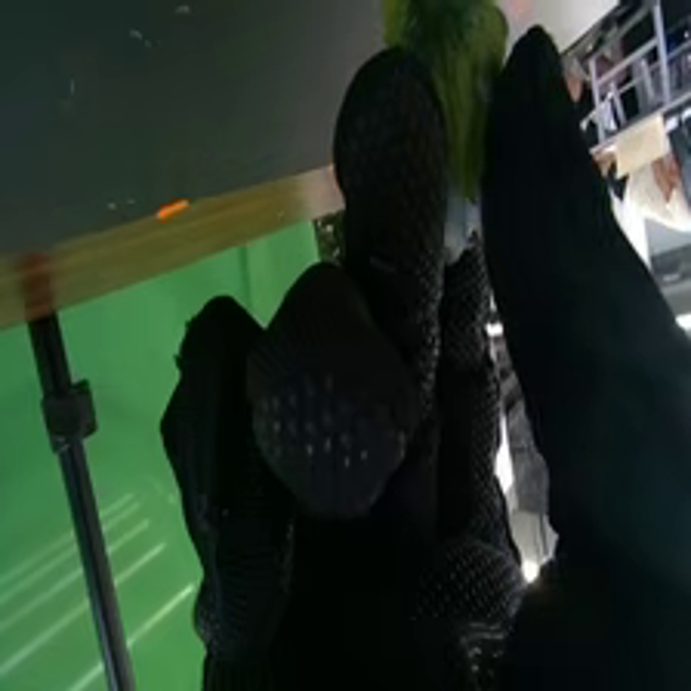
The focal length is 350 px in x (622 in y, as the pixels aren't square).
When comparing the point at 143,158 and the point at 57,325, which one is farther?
the point at 57,325

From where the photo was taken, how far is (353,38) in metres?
0.202

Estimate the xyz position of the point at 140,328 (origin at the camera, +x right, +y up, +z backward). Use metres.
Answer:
(-0.627, 0.025, -1.042)

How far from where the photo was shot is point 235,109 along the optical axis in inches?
8.10

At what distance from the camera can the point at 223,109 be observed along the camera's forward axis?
20.0 centimetres

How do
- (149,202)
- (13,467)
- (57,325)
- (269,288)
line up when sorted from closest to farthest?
(149,202) → (57,325) → (13,467) → (269,288)

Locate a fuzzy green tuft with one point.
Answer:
(451, 78)

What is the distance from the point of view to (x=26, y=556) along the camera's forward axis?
86.8 centimetres

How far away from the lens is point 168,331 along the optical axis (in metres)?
1.090

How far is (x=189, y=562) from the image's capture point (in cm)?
109.9

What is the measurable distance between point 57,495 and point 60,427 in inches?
31.42

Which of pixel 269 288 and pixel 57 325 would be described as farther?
pixel 269 288

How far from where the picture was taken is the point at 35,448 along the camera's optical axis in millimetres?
888

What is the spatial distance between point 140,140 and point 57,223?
0.071m

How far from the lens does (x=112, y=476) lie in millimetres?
983

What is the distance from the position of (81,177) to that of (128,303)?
0.984 meters

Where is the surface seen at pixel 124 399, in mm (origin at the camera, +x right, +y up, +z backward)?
(-653, -93, -1010)

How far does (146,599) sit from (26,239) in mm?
1023
